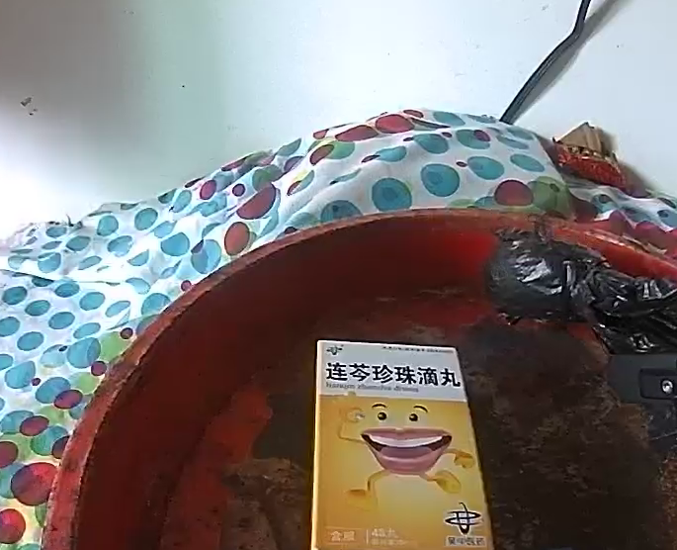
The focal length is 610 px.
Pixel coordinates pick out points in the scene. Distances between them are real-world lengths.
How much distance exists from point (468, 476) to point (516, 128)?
0.348 m

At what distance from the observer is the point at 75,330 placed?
17.88 inches

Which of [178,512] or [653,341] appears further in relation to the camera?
[653,341]

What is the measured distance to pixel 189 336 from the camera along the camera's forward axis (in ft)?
0.698

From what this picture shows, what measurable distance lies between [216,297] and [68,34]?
1.351ft

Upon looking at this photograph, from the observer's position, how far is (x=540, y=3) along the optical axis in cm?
41.1

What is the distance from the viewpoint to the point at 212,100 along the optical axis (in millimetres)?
511

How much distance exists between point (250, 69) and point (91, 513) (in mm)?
419

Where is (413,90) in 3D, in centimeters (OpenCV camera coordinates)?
(6.2, -14.9, 47.2)

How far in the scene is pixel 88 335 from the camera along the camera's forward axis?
440 millimetres

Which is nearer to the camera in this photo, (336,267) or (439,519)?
(439,519)

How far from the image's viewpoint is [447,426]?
0.604ft

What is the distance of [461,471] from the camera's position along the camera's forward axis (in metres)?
0.170

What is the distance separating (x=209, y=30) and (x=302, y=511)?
417mm

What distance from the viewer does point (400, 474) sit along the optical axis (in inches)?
6.61

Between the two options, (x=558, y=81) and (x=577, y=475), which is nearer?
(x=577, y=475)

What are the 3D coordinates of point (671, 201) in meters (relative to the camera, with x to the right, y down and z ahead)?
(0.271, -0.069, 0.443)

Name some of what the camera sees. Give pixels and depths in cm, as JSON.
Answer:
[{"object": "yellow medicine box", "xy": [402, 470], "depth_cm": 16.9}]
